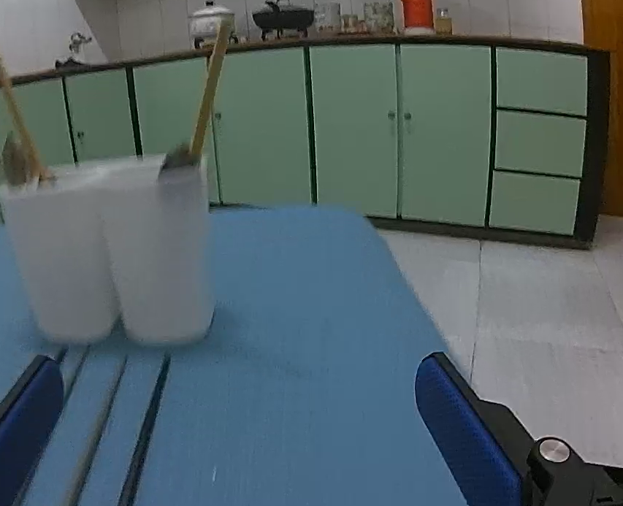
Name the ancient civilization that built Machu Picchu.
Machu Picchu was built by the Inca civilization.
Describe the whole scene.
Two white containers stand close together on a blue surface, with thin wooden sticks poking out of them. Behind them, a long dark-topped counter with pale green doors runs along a tiled wall and holds pots and jars. The floor is light grey, and parts of a blue and black gripper show at the bottom edges.
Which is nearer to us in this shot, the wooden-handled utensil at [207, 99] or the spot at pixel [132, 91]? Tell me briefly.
Closer: the wooden-handled utensil at [207, 99]
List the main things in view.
In view are two white containers with wooden sticks, a blue surface, green cabinets, a counter with pots and jars, a tiled wall, a pale floor and the gripper's blue and black fingers.
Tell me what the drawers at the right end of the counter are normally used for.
Drawers are normally used for storing things out of sight, such as kitchen tools.
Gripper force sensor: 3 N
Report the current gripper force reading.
3 N
